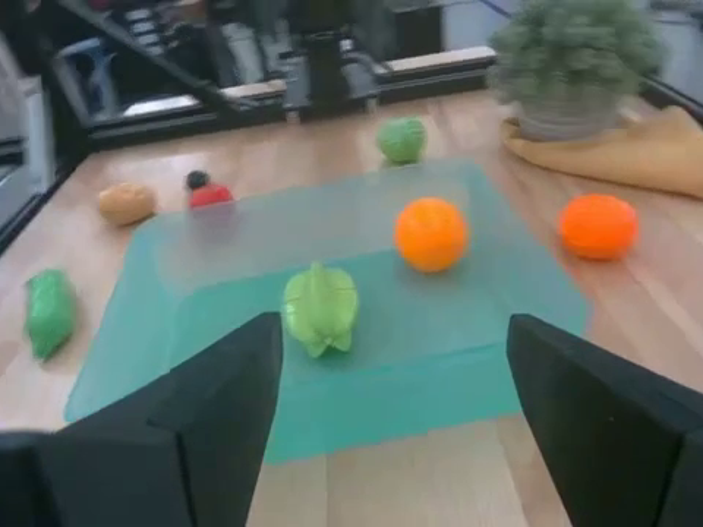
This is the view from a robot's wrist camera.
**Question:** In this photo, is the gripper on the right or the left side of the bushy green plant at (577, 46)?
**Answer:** Left.

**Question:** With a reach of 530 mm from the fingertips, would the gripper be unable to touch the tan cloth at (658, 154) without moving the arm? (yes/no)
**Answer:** No.

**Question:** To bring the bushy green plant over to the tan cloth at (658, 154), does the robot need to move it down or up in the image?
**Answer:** Down.

